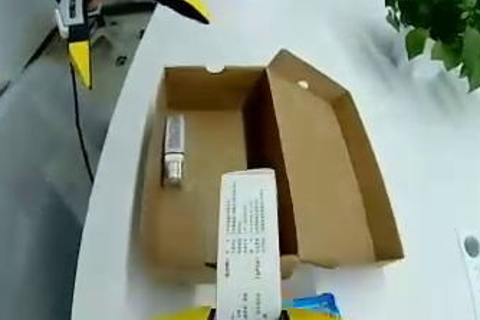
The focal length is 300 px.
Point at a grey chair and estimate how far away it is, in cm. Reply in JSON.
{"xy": [3, 254], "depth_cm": 25.8}
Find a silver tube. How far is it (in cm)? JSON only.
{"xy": [174, 147], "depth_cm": 40.8}
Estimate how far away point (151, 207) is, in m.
0.334
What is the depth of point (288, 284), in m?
0.350
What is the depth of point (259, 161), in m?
0.435
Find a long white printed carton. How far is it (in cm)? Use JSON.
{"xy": [247, 267], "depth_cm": 12.5}
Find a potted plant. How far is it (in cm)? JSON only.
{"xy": [441, 10], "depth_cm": 44.2}
